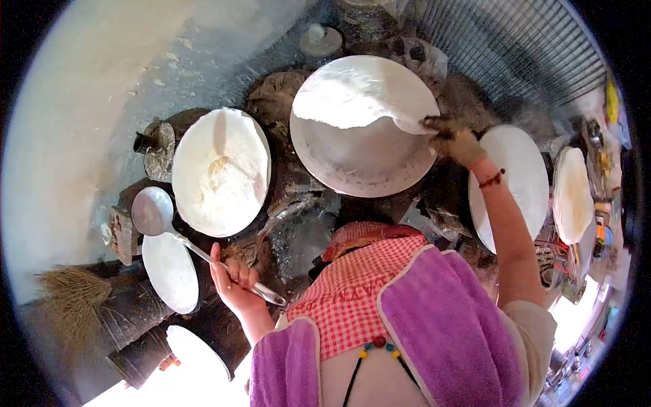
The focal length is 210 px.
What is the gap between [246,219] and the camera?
1.764 ft

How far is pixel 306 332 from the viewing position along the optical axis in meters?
0.212

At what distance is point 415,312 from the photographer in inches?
7.33

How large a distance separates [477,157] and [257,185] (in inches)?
19.86

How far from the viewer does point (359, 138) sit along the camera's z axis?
471 millimetres

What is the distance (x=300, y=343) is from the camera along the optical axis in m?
0.195

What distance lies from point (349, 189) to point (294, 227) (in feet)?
3.145

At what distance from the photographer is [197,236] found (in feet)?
2.178

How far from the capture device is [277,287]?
4.769ft

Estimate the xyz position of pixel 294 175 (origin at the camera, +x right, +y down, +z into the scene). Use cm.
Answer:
(-8.9, -9.3, 74.4)

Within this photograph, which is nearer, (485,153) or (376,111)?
(485,153)

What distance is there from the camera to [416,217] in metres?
1.220

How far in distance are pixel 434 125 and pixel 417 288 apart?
0.314m

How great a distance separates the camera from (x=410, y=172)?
1.504 ft

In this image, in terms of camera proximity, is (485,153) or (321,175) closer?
(485,153)

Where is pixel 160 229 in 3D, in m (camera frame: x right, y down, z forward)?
(-0.320, 0.057, 0.329)

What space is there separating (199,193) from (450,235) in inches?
42.43

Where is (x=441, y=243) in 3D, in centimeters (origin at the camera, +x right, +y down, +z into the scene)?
(75.5, 26.2, 111.5)

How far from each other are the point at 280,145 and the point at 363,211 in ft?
2.734

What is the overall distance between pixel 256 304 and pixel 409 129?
50.1 cm
